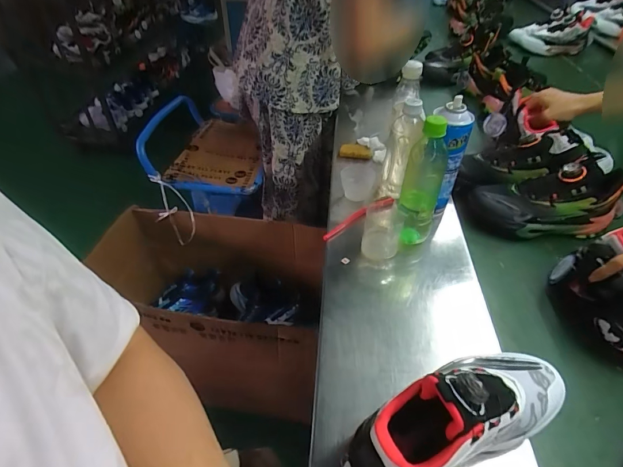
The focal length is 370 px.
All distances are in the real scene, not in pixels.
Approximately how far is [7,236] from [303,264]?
36.31 inches

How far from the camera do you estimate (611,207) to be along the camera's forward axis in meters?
0.643

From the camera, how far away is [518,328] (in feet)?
1.745

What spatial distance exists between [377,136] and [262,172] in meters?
0.395

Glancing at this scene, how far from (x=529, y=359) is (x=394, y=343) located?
153 millimetres

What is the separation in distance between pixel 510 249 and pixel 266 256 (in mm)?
691

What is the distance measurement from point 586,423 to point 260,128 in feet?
3.074

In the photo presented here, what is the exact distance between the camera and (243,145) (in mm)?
1229

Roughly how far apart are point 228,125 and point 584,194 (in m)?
1.049

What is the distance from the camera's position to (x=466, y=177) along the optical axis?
0.725 meters

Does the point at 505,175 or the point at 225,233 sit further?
the point at 225,233

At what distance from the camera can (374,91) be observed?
1.112 m

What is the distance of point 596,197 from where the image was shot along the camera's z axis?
625 mm

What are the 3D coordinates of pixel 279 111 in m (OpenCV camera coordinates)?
(-0.083, -0.315, 0.957)

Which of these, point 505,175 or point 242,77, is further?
point 242,77

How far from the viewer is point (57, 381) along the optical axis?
0.227m

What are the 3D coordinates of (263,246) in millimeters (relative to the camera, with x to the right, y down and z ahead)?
(-143, 39, 1113)

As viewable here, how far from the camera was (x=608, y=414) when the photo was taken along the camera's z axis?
45.0cm

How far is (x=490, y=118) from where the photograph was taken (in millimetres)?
831

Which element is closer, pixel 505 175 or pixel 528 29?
pixel 505 175

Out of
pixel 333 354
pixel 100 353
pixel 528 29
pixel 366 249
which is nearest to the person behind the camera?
pixel 100 353

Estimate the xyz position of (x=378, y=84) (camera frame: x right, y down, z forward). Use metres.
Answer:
(0.201, -0.448, 1.122)

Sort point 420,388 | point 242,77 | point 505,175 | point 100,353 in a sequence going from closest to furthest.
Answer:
1. point 100,353
2. point 420,388
3. point 505,175
4. point 242,77
